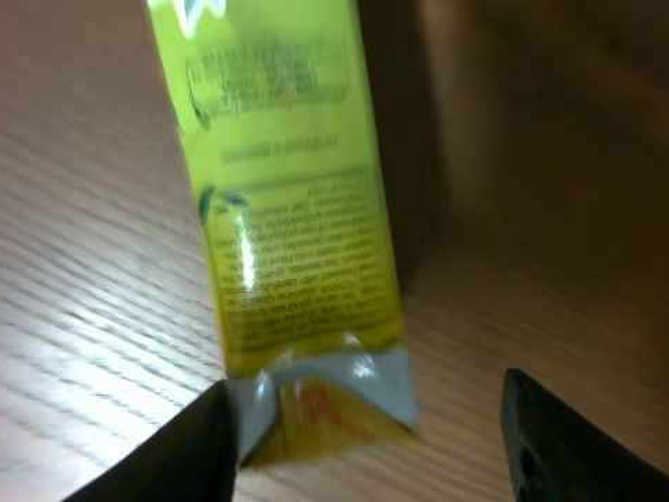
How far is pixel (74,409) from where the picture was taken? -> That's 141 millimetres.
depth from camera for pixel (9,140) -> Roughly 131 millimetres.
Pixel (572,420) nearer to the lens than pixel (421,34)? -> Yep.
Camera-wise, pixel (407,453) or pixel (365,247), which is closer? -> I'd say pixel (365,247).
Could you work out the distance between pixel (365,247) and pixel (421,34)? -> Around 85 millimetres.
